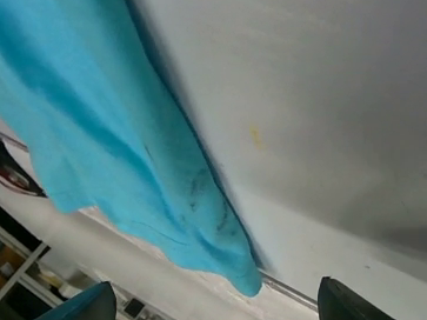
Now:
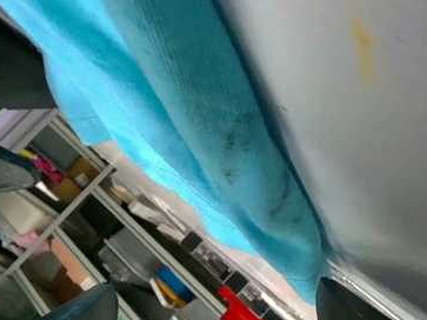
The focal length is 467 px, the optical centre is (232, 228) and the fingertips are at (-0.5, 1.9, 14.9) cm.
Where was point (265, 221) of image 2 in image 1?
[214, 236]
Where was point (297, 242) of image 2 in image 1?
[235, 250]
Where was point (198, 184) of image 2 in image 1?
[166, 222]
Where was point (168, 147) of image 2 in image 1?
[147, 199]
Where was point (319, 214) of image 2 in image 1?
[245, 230]
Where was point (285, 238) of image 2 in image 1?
[227, 247]
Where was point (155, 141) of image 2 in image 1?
[139, 195]
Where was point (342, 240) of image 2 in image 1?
[262, 244]
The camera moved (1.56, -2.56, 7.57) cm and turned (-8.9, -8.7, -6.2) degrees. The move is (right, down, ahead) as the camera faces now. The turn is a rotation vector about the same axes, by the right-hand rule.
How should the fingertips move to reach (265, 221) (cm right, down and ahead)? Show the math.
Match in image 1: (214, 236)
Lens distortion: small
Without the rotation = (214, 236) rotated by (8.9, 8.7, 6.2) degrees = (289, 165)
Shift in y = 165 - 221 = -56 px
Pixels from centre = 165 - 228 = -63 px
Depth = (focal length · move down - pixels from centre · move ahead) / shift = (467 · (-2.56) - (-63) · 7.57) / (-56) = (-1195.52 - (-476.91)) / (-56) = -718.61 / (-56) = 12.8 cm
Right of the camera = (x - centre x) · depth / focal length = (265 - 232) · 12.8 / 467 = 0.9 cm
Down from the camera = (y - centre y) · depth / focal length = (221 - 228) · 12.8 / 467 = -0.2 cm
Offset = (right, down, depth) - fingertips = (0.9, -0.2, 12.8) - (-0.5, 1.9, 14.9) = (1.4, -2.1, -2.1) cm
If I closed now, would that point be between the fingertips? no
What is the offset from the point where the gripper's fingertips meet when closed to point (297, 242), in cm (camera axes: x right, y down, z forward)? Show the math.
Match in image 1: (235, 250)
Lens distortion: small
Without the rotation = (235, 250) rotated by (8.9, 8.7, 6.2) degrees = (308, 181)
Shift in y = 181 - 242 = -61 px
Pixels from centre = 181 - 228 = -47 px
Depth = (focal length · move down - pixels from centre · move ahead) / shift = (467 · (-2.56) - (-47) · 7.57) / (-61) = (-1195.52 - (-355.79)) / (-61) = -839.73 / (-61) = 13.8 cm
Right of the camera = (x - centre x) · depth / focal length = (297 - 232) · 13.8 / 467 = 1.9 cm
Down from the camera = (y - centre y) · depth / focal length = (242 - 228) · 13.8 / 467 = 0.4 cm
Offset = (right, down, depth) - fingertips = (1.9, 0.4, 13.8) - (-0.5, 1.9, 14.9) = (2.4, -1.5, -1.1) cm
If I closed now, would that point be between the fingertips? maybe
